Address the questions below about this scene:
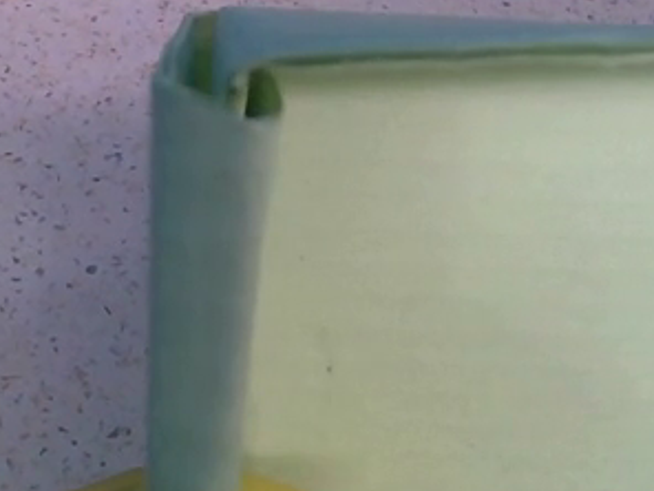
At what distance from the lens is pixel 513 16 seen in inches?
14.56

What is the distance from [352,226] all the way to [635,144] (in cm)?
3.0

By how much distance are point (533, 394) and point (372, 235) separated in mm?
27

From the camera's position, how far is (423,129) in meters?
0.083

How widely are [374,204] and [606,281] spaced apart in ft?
0.089

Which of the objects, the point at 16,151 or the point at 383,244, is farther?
the point at 16,151

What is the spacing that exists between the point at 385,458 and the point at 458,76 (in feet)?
0.136

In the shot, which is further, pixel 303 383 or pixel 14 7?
pixel 14 7

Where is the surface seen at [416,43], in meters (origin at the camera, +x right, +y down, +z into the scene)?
(0.008, -0.018, 0.077)

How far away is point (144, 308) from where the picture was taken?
254mm

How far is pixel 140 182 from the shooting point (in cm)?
27.5

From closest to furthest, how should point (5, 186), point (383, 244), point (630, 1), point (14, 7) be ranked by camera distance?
point (383, 244) → point (5, 186) → point (14, 7) → point (630, 1)

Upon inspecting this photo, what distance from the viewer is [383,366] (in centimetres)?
9.2

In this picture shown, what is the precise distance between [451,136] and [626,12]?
338 millimetres

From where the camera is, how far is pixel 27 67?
0.290 metres

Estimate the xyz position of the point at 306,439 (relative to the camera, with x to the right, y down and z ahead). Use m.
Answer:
(-0.002, 0.020, 0.093)

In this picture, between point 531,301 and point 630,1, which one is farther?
point 630,1

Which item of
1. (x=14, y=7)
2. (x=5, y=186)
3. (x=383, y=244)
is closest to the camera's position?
(x=383, y=244)

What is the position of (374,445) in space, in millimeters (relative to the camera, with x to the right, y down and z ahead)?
(5, 21, 95)

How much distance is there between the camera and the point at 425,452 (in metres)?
0.097

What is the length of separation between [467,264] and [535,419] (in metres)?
0.021

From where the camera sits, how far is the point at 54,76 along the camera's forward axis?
291mm

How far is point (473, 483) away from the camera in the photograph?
10.0 cm
